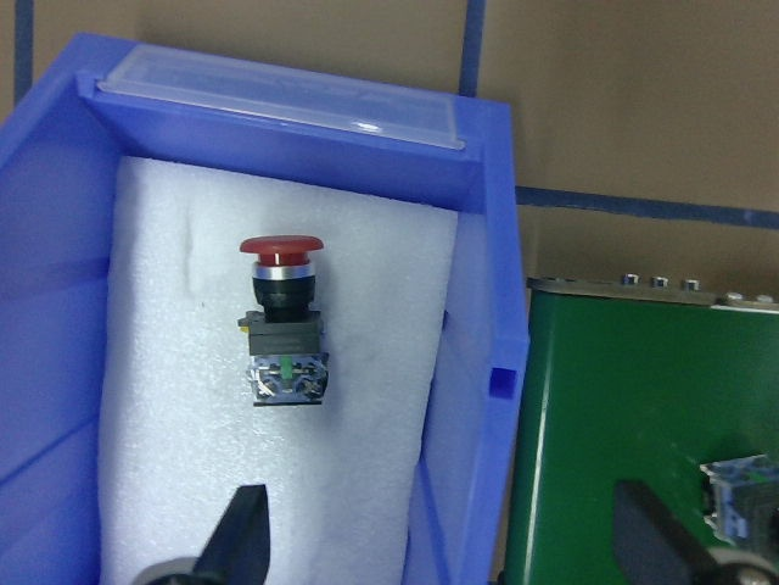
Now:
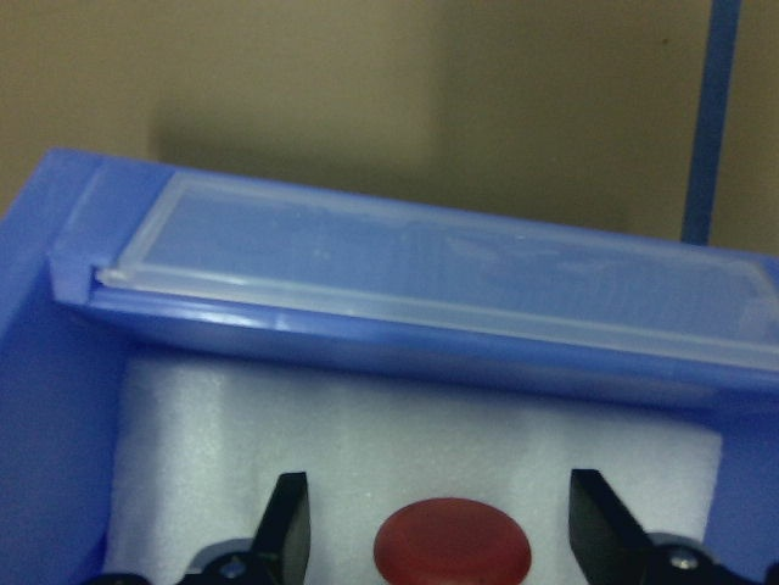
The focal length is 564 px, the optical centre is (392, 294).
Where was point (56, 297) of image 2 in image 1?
[79, 94]
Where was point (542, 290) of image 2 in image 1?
[318, 102]
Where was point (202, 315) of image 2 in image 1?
[149, 107]
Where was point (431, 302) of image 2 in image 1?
[257, 103]
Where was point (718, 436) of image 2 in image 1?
[456, 213]
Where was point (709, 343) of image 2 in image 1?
[403, 129]
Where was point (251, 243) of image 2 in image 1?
[172, 75]
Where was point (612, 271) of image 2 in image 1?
[363, 97]
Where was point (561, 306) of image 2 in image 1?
[326, 109]
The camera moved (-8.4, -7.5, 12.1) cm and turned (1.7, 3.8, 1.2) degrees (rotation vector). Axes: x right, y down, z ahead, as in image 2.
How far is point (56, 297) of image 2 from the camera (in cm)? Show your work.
In image 1: (79, 94)
Lens distortion: small
Corrected for the turn = (79, 94) rotated by (-1.7, -3.8, -1.2) degrees = (27, 112)
Shift in y = 112 - 297 = -185 px
Pixels from centre = 112 - 294 = -182 px
Depth = (focal length * move down - pixels from centre * move ahead) / shift = (564 * (-7.5) - (-182) * 12.1) / (-185) = (-4230 - (-2202.2)) / (-185) = -2027.8 / (-185) = 11.0 cm
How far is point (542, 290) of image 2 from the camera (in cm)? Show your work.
In image 1: (318, 102)
Lens distortion: small
Corrected for the turn = (318, 102) rotated by (-1.7, -3.8, -1.2) degrees = (277, 120)
Shift in x = 277 - 542 = -265 px
Pixels from centre = 277 - 392 = -115 px
Depth = (focal length * move right - pixels from centre * move ahead) / shift = (564 * (-8.4) - (-115) * 12.1) / (-265) = (-4737.6 - (-1391.5)) / (-265) = -3346.1 / (-265) = 12.6 cm
